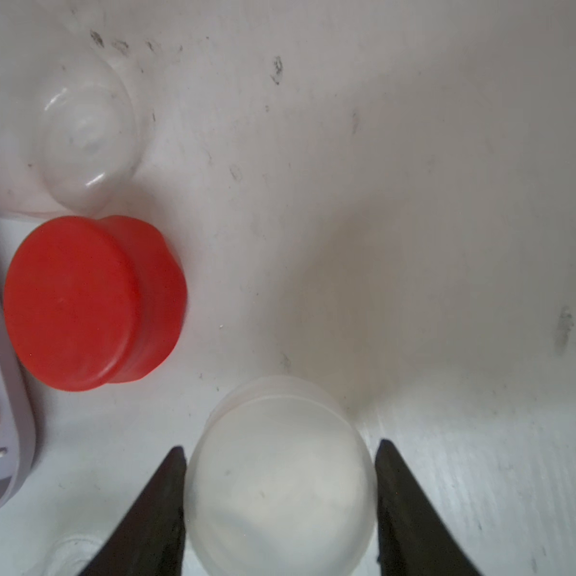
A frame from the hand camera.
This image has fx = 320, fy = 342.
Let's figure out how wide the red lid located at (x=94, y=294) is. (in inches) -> About 2.9 in.
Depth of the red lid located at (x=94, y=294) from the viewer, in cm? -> About 12.4 cm.
